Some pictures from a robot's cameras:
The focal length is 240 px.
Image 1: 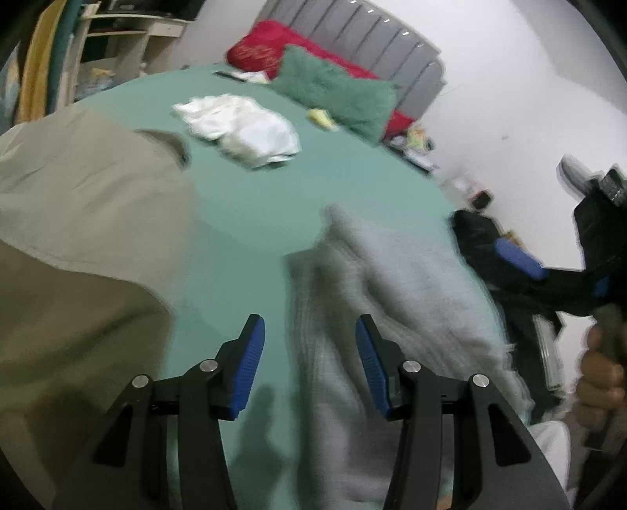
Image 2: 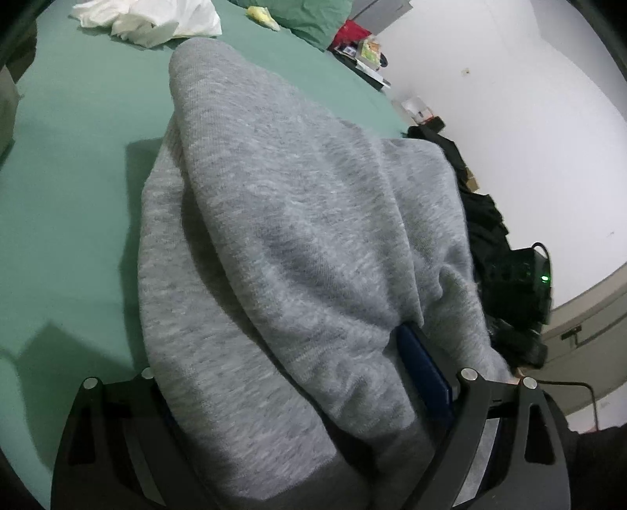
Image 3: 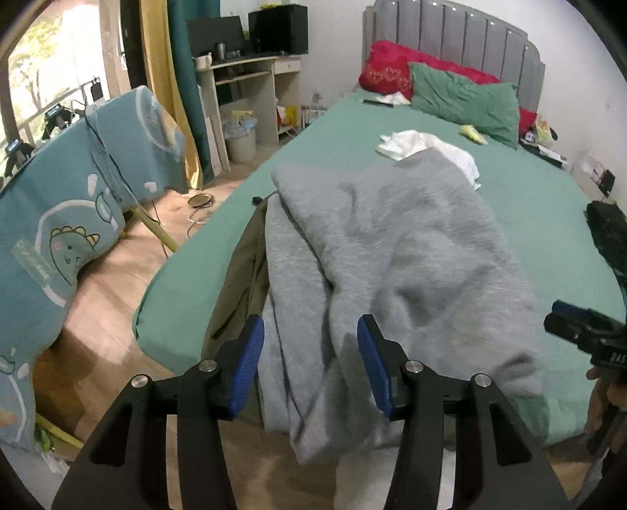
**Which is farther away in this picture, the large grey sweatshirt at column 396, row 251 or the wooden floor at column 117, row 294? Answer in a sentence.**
I'd go with the wooden floor.

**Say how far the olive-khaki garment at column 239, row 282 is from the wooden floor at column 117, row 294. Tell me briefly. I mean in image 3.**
Looks like 995 millimetres.

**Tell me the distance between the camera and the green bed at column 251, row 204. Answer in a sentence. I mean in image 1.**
I'd say 378 millimetres.

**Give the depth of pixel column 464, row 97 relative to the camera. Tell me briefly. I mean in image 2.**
1623 millimetres.

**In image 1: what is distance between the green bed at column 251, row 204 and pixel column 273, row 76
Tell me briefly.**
Estimated: 1158 millimetres.

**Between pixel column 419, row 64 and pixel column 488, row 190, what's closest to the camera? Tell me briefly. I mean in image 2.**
Should be pixel column 419, row 64.

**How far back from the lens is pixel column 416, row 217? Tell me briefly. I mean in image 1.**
Depth: 735 millimetres.

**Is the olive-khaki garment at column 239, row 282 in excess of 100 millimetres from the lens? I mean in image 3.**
Yes.

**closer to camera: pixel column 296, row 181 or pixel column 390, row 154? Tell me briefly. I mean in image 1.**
pixel column 296, row 181

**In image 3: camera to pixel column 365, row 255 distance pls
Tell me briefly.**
170 millimetres from the camera.

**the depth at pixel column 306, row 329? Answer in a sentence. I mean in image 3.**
Its depth is about 139 millimetres.

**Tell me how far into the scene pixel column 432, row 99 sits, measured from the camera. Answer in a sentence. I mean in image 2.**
It's 1697 millimetres away.

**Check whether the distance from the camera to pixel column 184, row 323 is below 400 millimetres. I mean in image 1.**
Yes.

